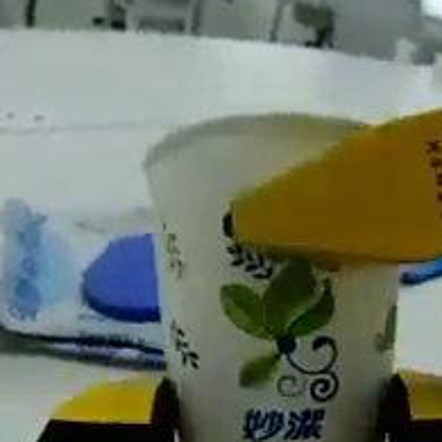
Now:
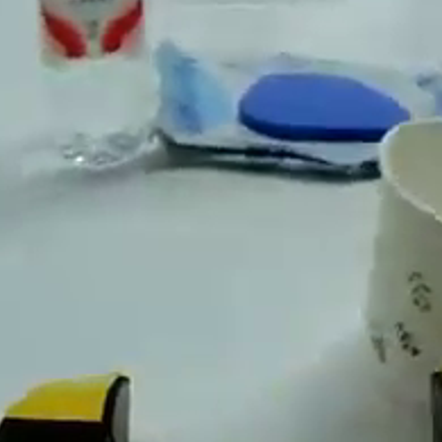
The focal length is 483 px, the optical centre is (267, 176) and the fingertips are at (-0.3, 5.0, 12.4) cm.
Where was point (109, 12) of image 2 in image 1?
out of view
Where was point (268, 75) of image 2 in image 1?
[119, 239]
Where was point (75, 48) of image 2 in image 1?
out of view
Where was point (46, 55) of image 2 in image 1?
out of view
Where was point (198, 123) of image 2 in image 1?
[34, 303]
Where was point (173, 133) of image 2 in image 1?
[4, 319]
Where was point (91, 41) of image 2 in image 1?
out of view
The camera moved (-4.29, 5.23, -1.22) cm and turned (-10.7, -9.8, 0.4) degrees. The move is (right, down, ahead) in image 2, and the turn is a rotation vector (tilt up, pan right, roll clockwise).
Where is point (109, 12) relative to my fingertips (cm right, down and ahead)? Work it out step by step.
Same point in image 1: out of view, so can't triangulate
Depth by eye ~ 19.4 cm
Right of the camera ~ -6.9 cm
Down from the camera ~ -7.2 cm
Offset = (right, down, depth) - fingertips = (-6.9, -7.2, 19.4) - (-0.3, 5.0, 12.4) = (-6.6, -12.2, 7.0) cm
Would the fingertips close on that exact spot? no
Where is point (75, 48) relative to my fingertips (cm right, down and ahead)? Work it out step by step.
Same point in image 1: out of view, so can't triangulate
Depth by eye ~ 19.7 cm
Right of the camera ~ -8.5 cm
Down from the camera ~ -5.7 cm
Offset = (right, down, depth) - fingertips = (-8.5, -5.7, 19.7) - (-0.3, 5.0, 12.4) = (-8.2, -10.7, 7.3) cm
Would the fingertips close on that exact spot? no
